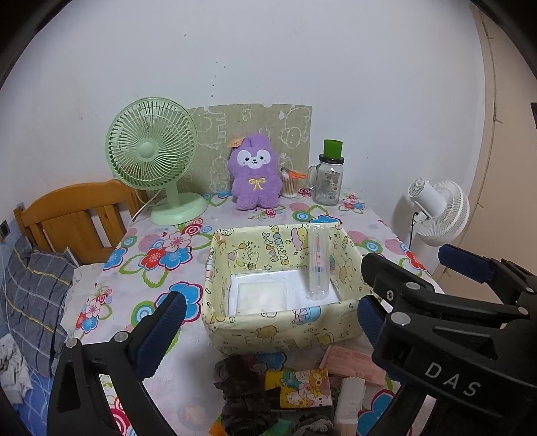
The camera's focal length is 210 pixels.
Suppose the green desk fan at pixel 151,140 were placed in the purple plush toy's spot. Would it appear smaller in the camera image than it does now?
yes
Suppose you list the objects from nearest to farthest relative to the camera. Is the purple plush toy listed later than the green desk fan at pixel 151,140?
yes
If motion from the white fan at pixel 444,205's position to the purple plush toy's position continued one more equal step, would it end up to the left or right of the purple plush toy?
left
With zero at the image's left edge, would a horizontal ruler reading at the white fan at pixel 444,205 exceed one at the purple plush toy?
yes
